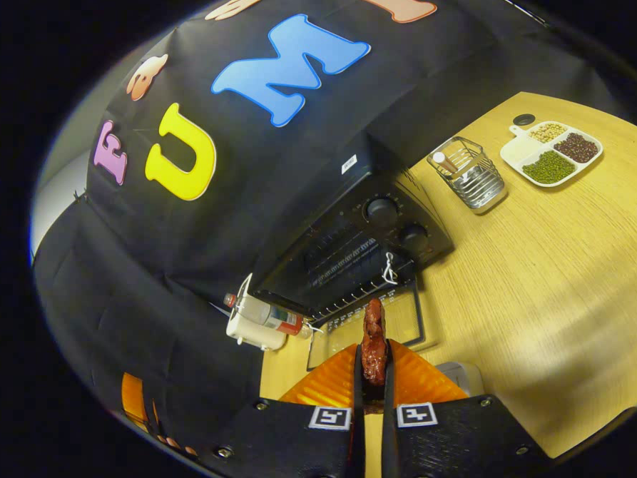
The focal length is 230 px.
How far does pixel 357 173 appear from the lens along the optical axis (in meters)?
0.257

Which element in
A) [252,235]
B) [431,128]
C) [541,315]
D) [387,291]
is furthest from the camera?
[252,235]

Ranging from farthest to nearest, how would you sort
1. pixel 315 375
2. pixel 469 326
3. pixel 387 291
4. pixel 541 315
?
pixel 387 291 > pixel 469 326 > pixel 541 315 > pixel 315 375

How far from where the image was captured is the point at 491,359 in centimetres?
15.6

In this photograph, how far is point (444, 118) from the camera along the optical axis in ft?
1.449

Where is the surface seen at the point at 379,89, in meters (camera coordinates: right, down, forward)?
(0.121, -0.418, 0.436)

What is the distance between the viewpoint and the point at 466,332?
20.4cm

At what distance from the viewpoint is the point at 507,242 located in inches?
8.55

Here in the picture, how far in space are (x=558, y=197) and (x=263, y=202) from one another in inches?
28.66

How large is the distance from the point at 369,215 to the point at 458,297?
166 mm

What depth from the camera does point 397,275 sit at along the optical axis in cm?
31.4

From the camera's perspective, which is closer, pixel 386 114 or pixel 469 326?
pixel 469 326

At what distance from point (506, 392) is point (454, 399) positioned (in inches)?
6.52

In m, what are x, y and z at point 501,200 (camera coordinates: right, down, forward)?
(0.261, -0.069, 0.252)

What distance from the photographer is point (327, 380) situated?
0.088m

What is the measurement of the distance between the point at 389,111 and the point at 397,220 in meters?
0.392

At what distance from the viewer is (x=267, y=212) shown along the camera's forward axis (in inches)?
29.08

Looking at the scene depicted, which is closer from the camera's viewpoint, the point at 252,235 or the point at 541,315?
the point at 541,315

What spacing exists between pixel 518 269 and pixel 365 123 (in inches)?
19.90

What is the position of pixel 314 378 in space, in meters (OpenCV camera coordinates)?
(-0.006, 0.074, 0.091)

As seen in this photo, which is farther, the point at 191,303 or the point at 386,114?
the point at 191,303

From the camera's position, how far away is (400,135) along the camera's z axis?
1.641 ft

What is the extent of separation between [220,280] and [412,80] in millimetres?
1034
